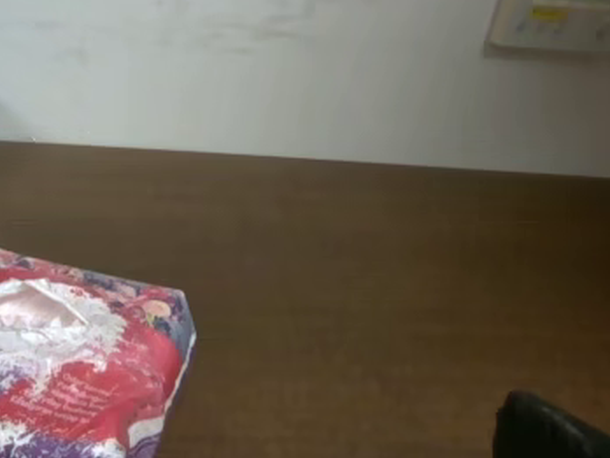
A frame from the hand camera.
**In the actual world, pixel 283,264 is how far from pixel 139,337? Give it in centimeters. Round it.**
20

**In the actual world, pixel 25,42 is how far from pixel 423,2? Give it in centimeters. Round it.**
40

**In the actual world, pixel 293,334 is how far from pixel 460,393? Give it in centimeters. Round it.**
11

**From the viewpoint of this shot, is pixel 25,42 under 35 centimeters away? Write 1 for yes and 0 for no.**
0

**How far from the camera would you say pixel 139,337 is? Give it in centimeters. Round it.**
27

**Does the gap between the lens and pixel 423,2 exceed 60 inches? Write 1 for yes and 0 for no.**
0

